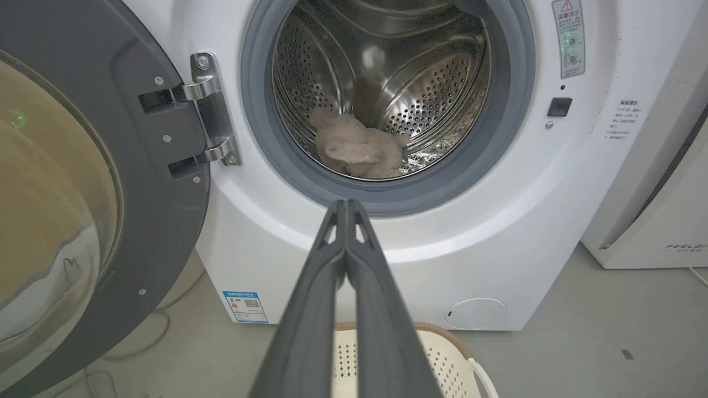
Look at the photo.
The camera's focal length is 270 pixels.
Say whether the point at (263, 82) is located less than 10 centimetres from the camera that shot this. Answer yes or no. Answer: No.
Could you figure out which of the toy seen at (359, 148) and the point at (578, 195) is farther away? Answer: The toy seen at (359, 148) is further away.
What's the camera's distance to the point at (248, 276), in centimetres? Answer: Roughly 48.3 centimetres.
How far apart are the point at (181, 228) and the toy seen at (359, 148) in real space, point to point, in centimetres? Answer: 31.4 centimetres
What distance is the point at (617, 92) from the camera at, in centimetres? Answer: The point at (617, 92) sits about 27.5 centimetres away.
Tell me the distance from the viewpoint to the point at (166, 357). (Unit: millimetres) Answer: 553 millimetres from the camera.
